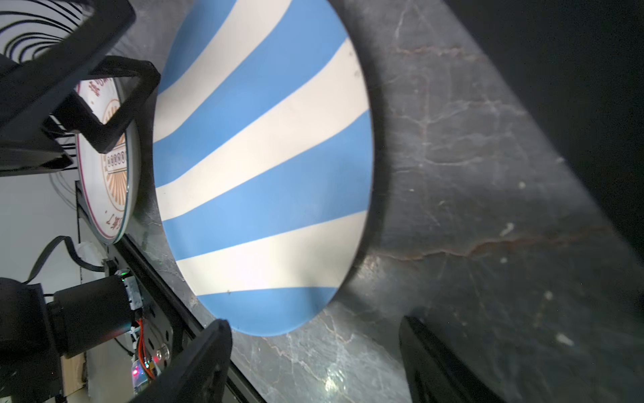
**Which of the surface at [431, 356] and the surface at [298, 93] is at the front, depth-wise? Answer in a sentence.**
Of the surface at [298, 93] and the surface at [431, 356], the one nearer the lens is the surface at [431, 356].

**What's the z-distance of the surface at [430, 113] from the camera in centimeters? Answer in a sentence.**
The distance from the camera to the surface at [430, 113] is 8.5 centimeters.

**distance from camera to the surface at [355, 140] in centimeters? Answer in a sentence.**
Looking through the camera, the surface at [355, 140] is about 9.8 centimeters away.

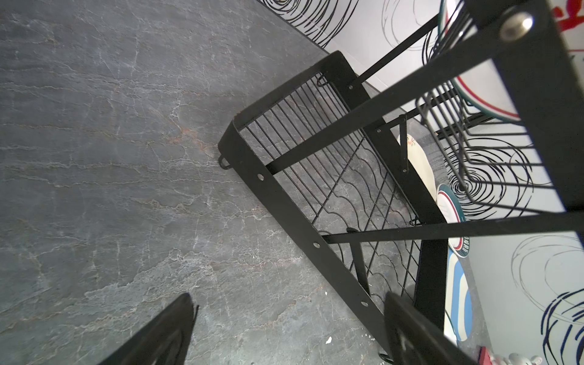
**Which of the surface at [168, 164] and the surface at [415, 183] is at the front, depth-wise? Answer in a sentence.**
Of the surface at [415, 183] and the surface at [168, 164], the one nearer the lens is the surface at [168, 164].

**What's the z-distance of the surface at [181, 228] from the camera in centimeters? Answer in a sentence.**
The distance from the camera to the surface at [181, 228] is 20.8 centimeters.

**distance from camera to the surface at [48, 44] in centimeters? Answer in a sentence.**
Looking through the camera, the surface at [48, 44] is about 18.4 centimeters away.

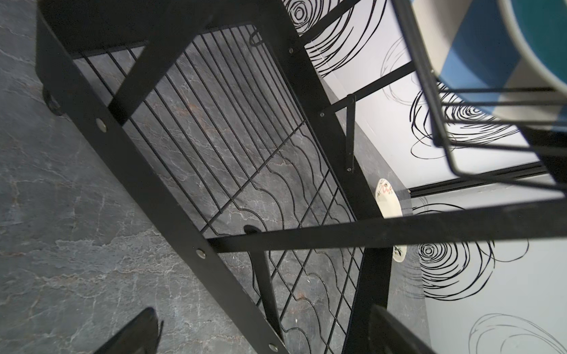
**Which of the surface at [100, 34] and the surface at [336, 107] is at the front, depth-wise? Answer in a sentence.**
Of the surface at [336, 107] and the surface at [100, 34], the one nearer the lens is the surface at [100, 34].

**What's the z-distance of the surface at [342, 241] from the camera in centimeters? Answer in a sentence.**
The distance from the camera to the surface at [342, 241] is 9.6 centimeters.

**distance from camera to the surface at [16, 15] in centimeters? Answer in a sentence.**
Looking through the camera, the surface at [16, 15] is about 14.9 centimeters away.

